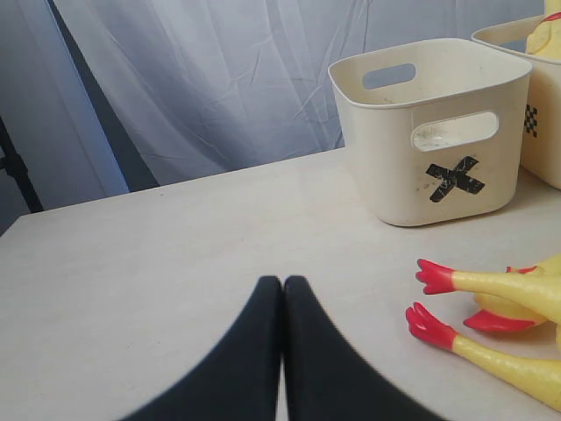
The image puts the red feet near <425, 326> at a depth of 13 in.
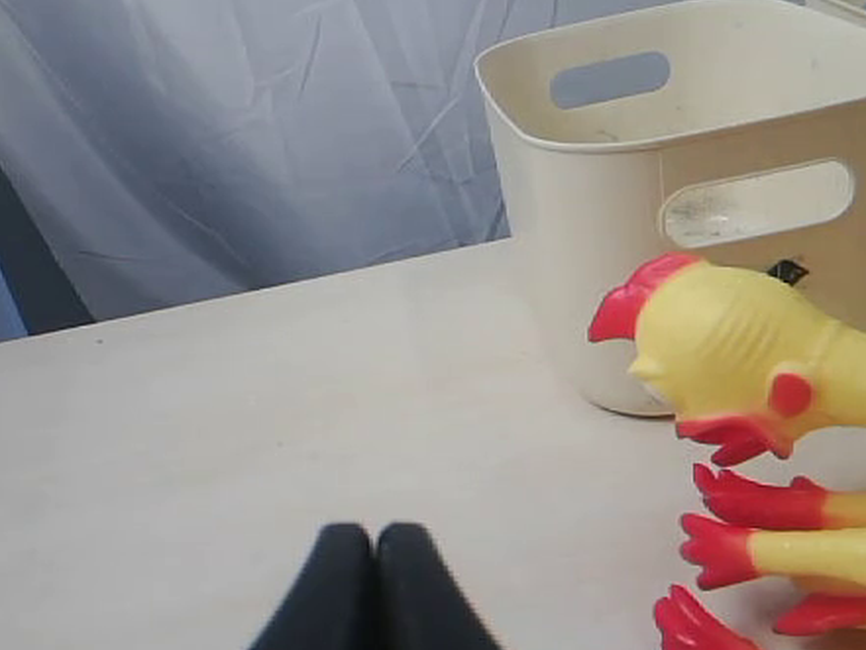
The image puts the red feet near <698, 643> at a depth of 13 in.
